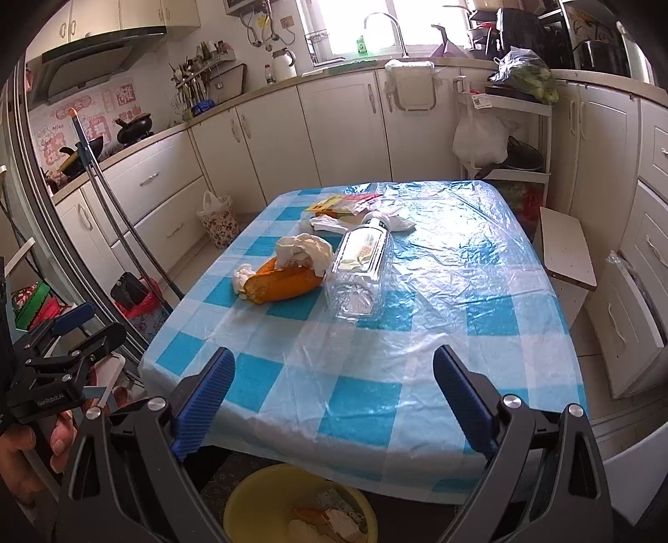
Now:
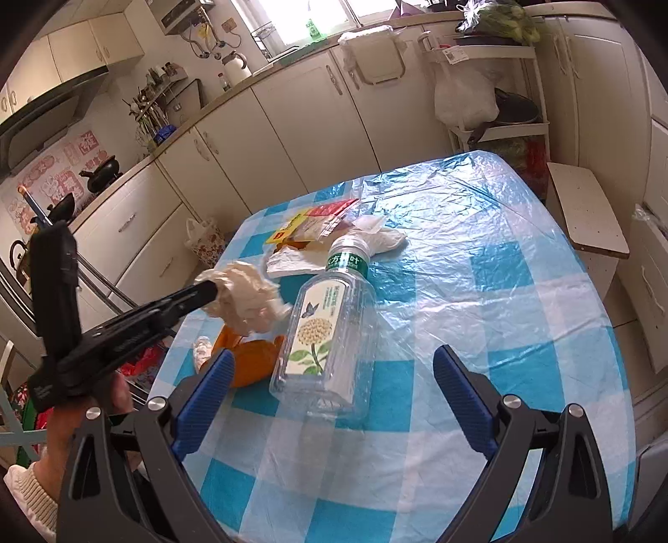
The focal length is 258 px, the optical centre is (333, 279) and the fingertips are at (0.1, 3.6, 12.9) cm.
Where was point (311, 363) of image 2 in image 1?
[357, 264]
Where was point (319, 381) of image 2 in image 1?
[362, 273]
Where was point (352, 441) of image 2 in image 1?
[369, 336]
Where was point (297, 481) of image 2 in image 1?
[323, 363]
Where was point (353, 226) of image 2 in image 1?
[378, 211]
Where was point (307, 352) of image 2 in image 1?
[354, 260]
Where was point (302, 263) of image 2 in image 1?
[339, 226]
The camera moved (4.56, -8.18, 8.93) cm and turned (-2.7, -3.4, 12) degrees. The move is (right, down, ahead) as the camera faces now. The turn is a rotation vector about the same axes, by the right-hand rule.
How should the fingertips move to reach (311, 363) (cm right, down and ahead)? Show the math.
In image 1: (357, 264)
Lens distortion: small
Without the rotation = (357, 264) rotated by (2.7, 3.4, -12) degrees = (368, 245)
Shift in y = 245 - 363 = -118 px
Pixels from centre = 245 - 279 = -34 px
Depth = (focal length * move down - pixels from centre * move ahead) / shift = (258 * (-8.18) - (-34) * 8.93) / (-118) = (-2110.44 - (-303.62)) / (-118) = -1806.82 / (-118) = 15.3 cm
Right of the camera ~ -1.4 cm
Down from the camera ~ 5.2 cm
Offset = (right, down, depth) - fingertips = (-1.4, 5.2, 15.3) - (0.1, 3.6, 12.9) = (-1.5, 1.6, 2.4) cm
Would the fingertips close on that exact spot? no
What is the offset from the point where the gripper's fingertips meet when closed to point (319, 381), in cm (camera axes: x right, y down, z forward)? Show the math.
In image 1: (362, 273)
Lens distortion: small
Without the rotation = (362, 273) rotated by (2.7, 3.4, -12) degrees = (374, 253)
Shift in y = 253 - 381 = -128 px
Pixels from centre = 253 - 279 = -26 px
Depth = (focal length * move down - pixels from centre * move ahead) / shift = (258 * (-8.18) - (-26) * 8.93) / (-128) = (-2110.44 - (-232.18)) / (-128) = -1878.26 / (-128) = 14.7 cm
Right of the camera ~ -0.9 cm
Down from the camera ~ 6.2 cm
Offset = (right, down, depth) - fingertips = (-0.9, 6.2, 14.7) - (0.1, 3.6, 12.9) = (-1.0, 2.6, 1.8) cm
Would the fingertips close on that exact spot? no
